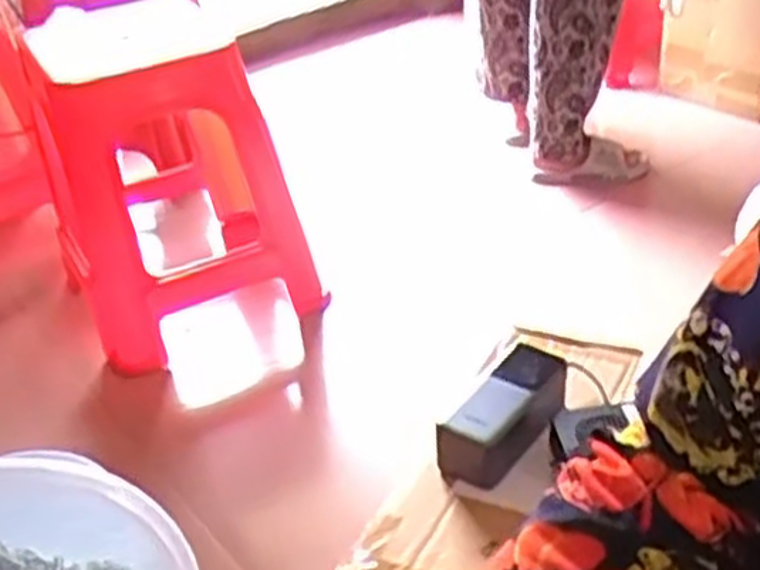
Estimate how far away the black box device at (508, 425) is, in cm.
78.5
